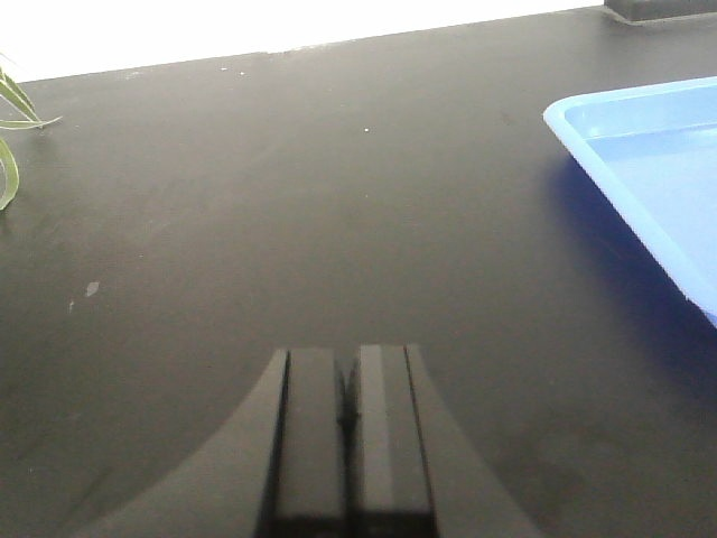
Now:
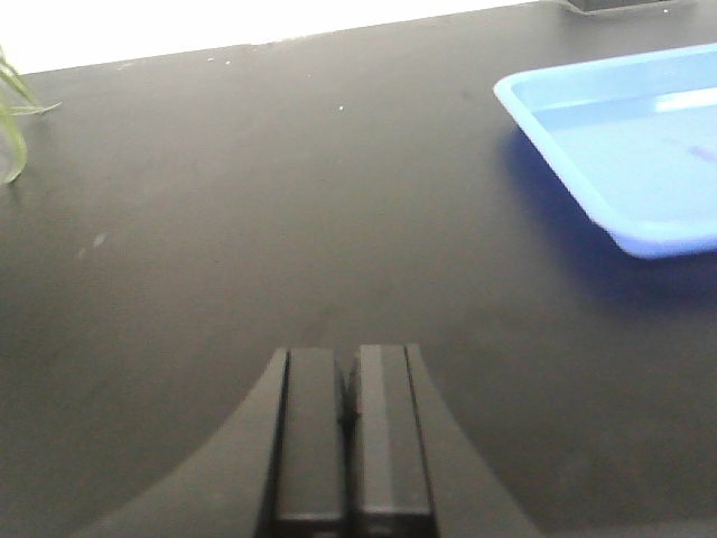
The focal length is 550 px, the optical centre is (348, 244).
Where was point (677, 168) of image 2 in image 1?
out of view
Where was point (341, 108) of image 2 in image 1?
[366, 129]
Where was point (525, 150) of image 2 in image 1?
[583, 189]
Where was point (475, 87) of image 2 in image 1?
[516, 108]
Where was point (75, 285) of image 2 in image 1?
[62, 347]
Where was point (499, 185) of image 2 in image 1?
[555, 233]
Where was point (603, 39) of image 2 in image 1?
[657, 54]
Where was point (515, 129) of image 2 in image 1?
[569, 161]
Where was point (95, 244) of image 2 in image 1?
[88, 294]
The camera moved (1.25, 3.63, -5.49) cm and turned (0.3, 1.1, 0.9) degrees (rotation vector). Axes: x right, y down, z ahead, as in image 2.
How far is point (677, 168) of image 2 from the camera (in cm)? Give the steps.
In image 1: out of view, so can't triangulate
Estimated depth ≈ 38.7 cm
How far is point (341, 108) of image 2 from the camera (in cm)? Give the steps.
In image 1: (366, 129)
Lens distortion: small
Without the rotation = (366, 129) rotated by (-0.3, -1.1, -0.9) degrees = (354, 132)
Disparity in y = 132 - 108 = 24 px
Pixels from centre = 132 - 244 = -112 px
Depth = (focal length * move down - pixels from centre * move ahead) / disparity = (550 * 3.63 - (-112) * (-5.49)) / 24 = (1996.5 - 614.88) / 24 = 1381.62 / 24 = 57.6 cm
